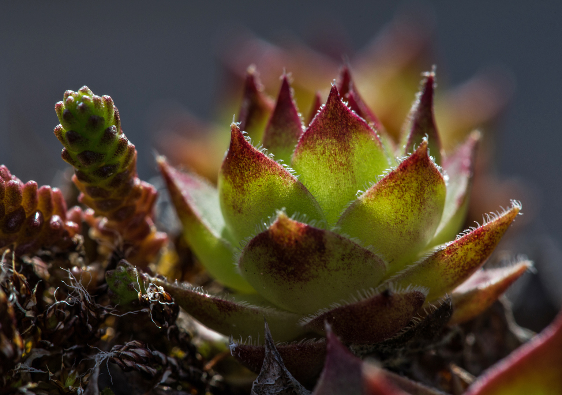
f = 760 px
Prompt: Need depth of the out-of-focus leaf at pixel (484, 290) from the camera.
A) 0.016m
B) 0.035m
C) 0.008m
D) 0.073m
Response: D)

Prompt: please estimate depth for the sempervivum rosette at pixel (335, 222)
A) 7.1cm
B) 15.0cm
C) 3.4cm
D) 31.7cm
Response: A)

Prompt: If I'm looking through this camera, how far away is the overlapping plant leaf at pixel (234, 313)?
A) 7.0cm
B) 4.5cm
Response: A)

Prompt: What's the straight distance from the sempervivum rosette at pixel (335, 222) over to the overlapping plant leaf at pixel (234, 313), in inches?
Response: 0.5in

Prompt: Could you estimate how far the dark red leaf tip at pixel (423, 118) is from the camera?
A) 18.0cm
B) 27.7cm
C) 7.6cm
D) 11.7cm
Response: C)

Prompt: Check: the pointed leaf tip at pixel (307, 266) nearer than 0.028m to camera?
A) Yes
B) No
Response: B)

